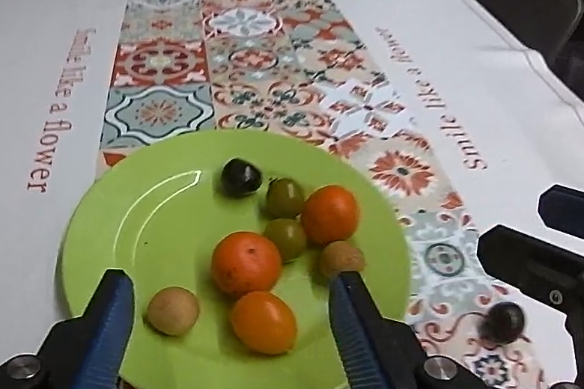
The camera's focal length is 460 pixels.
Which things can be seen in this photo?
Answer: Plate, orange, brown, green and dark round fruits, tablecloth, gripper fingers
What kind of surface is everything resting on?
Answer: Everything rests on a table covered with a patterned cloth that has printed writing along its sides.
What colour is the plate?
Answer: The plate is bright green.
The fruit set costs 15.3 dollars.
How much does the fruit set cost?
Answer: The fruit set costs 15.3 dollars.
How wide does the small brown fruit @ column 171, row 310 measure? In mm, please. Digits only.
Answer: 28
Tell me the width of the orange @ column 263, row 322 in the real world. In mm, please. Digits only.
Answer: 33
